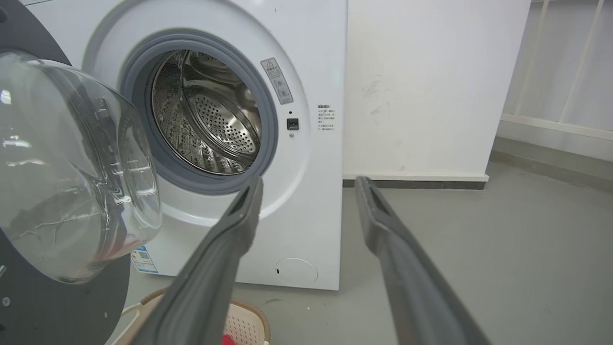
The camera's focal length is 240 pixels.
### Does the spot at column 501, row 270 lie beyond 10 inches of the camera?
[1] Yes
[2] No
1

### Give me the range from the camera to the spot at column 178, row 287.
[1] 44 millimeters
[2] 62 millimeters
2

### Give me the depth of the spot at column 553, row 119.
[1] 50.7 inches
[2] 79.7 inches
1

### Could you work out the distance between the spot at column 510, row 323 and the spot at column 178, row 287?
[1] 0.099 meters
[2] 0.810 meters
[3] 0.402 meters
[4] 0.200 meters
2

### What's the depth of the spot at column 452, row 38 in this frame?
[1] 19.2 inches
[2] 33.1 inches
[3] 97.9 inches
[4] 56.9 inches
2

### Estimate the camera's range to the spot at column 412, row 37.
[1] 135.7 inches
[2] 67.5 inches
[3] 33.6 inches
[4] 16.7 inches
3

